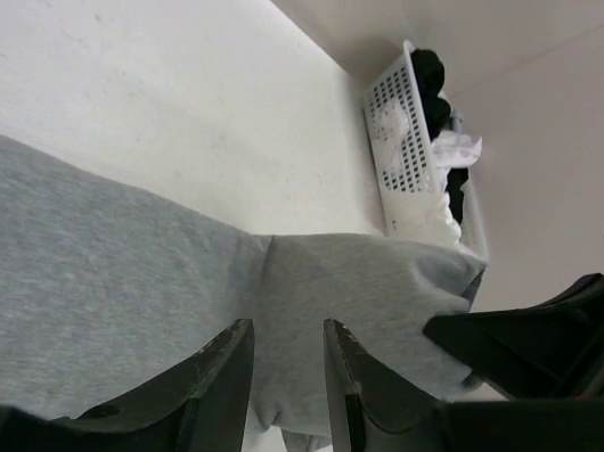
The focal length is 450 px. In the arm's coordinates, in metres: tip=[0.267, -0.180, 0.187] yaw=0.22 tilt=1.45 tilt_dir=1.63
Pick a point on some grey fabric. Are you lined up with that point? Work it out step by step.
Grey fabric: at (84, 281)
Where the gripper would land if lowered straight down: (55, 393)
Error right in the image ~ 0.001 m
Error up in the image ~ 0.066 m
Image right, in the arm's axes = (cos(yaw), sin(yaw)) = (cos(0.22), sin(0.22)) = (0.976, 0.218)
Image up, in the arm's axes = (-sin(yaw), cos(yaw)) = (-0.218, 0.976)
Move = error right * image right + error up * image up = 0.001 * (0.976, 0.218) + 0.066 * (-0.218, 0.976) = (-0.013, 0.065) m
Goal = tip + move = (0.267, -0.180) + (-0.013, 0.065) = (0.254, -0.115) m
Distance to move = sqrt((-0.013)**2 + 0.065**2) = 0.066 m
Lined up (within 0.02 m)? 0.066 >= 0.02, so no
